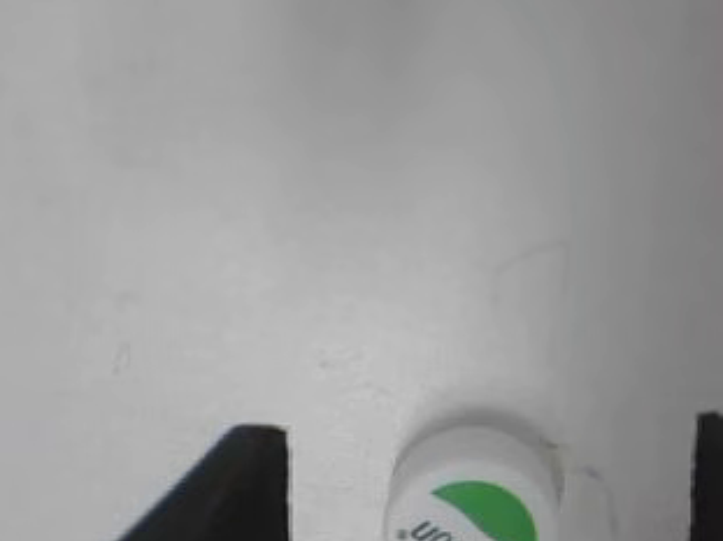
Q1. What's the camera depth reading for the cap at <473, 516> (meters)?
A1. Roughly 0.199 m

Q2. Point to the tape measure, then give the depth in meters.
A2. Not in view

